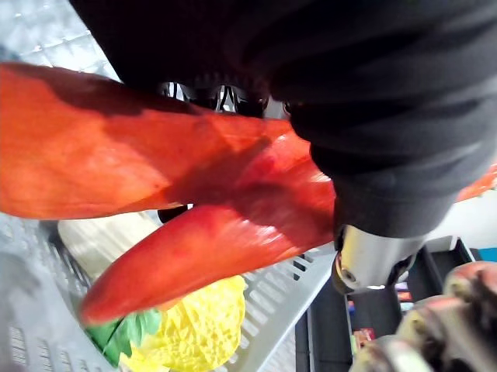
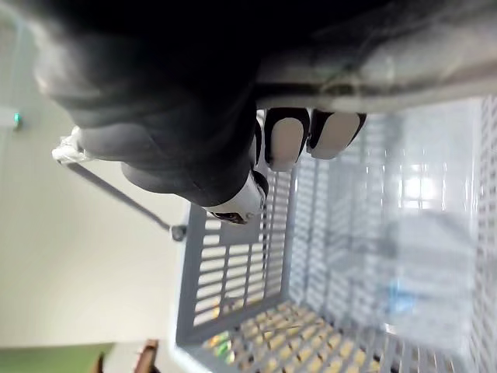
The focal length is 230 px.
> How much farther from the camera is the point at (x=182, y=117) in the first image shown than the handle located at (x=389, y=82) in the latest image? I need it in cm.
2.6
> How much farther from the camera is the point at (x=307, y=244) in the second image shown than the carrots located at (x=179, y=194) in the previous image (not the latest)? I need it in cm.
23.8
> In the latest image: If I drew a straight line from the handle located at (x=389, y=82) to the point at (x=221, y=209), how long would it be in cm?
7.0
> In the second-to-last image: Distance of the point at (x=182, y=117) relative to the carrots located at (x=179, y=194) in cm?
2.9
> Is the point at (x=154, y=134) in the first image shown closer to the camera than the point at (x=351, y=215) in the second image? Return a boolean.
True
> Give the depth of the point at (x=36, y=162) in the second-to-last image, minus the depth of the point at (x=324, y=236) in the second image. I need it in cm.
-24.0
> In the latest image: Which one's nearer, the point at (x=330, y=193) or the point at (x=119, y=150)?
point at (x=119, y=150)
